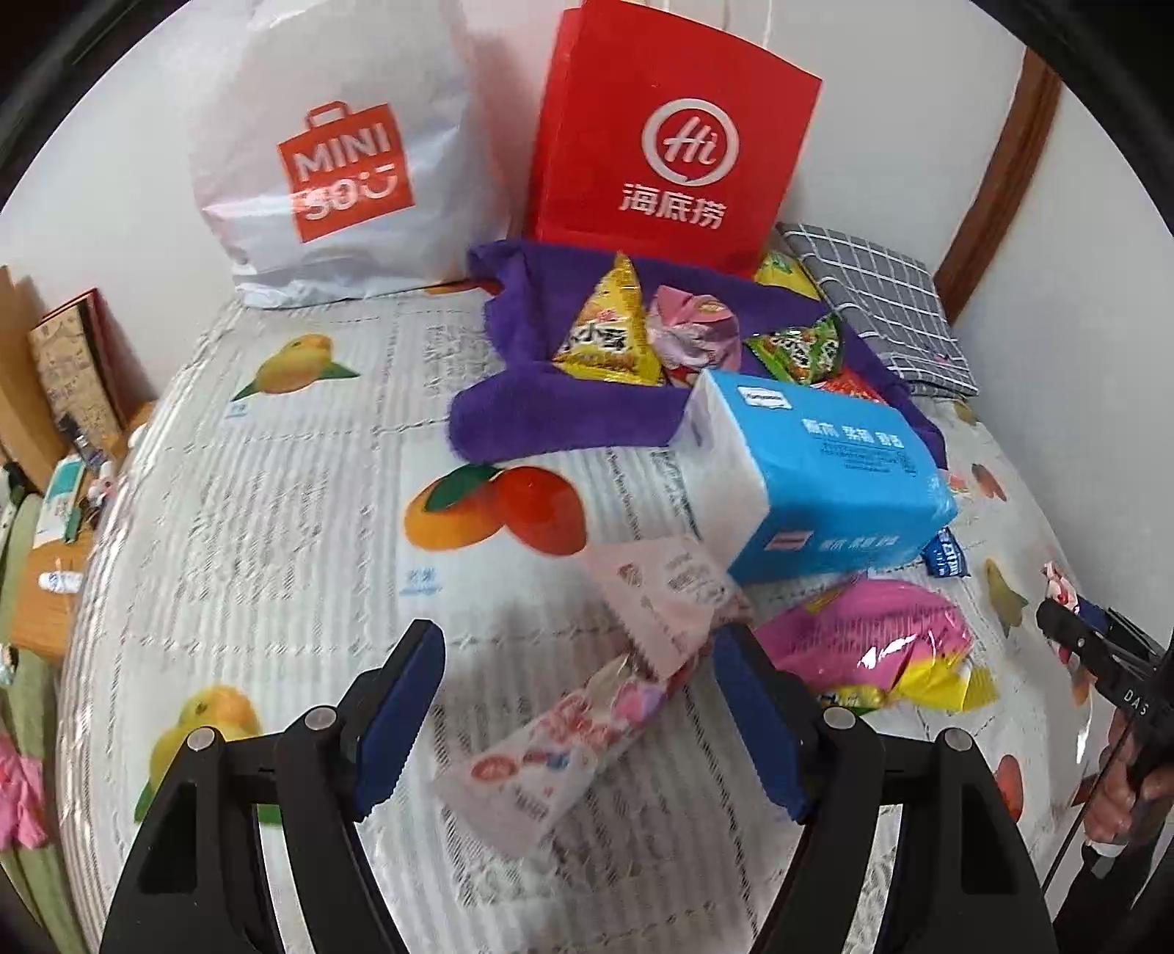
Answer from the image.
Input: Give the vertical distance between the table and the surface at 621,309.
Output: 4.5 cm
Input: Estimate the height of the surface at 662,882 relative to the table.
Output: 0.0 cm
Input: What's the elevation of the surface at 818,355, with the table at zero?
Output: 3.2 cm
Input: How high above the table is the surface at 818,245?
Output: 8.3 cm
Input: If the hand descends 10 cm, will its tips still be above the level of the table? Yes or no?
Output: No
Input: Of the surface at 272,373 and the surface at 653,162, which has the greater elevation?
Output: The surface at 653,162
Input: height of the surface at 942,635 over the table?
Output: 6.7 cm
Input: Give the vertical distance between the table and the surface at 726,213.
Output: 9.5 cm
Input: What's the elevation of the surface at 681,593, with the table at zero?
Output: 2.8 cm
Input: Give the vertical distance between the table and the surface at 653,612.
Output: 2.9 cm
